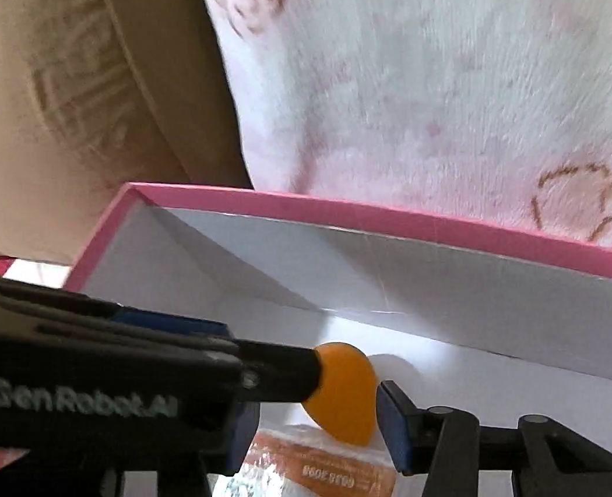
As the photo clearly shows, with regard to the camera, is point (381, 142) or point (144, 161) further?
point (144, 161)

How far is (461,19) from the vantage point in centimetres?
10.7

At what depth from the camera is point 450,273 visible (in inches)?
6.22

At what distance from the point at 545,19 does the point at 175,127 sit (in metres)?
0.170

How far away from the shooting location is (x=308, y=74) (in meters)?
0.145

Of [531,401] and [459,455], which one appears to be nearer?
[459,455]

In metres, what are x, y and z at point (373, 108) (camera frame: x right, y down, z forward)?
(0.023, -0.049, 0.143)

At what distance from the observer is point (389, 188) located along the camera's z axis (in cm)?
16.7

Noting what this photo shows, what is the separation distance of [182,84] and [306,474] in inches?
7.39

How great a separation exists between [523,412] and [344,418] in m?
0.090

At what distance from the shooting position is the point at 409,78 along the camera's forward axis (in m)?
0.129

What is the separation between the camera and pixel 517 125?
4.82 inches

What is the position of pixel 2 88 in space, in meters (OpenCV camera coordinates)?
(-0.177, -0.099, 0.196)

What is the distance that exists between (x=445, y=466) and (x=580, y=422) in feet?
0.503

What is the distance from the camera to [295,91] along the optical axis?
0.154 meters

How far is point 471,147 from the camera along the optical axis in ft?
0.448

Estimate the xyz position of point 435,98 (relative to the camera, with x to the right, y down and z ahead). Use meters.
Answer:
(0.041, -0.049, 0.130)

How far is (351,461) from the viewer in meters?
0.163

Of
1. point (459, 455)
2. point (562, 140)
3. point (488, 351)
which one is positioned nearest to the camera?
point (459, 455)

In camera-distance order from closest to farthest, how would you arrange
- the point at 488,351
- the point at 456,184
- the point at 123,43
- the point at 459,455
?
1. the point at 459,455
2. the point at 456,184
3. the point at 123,43
4. the point at 488,351

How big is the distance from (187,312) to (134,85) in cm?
12.6

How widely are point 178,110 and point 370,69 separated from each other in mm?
108

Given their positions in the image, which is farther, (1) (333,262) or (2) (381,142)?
(1) (333,262)
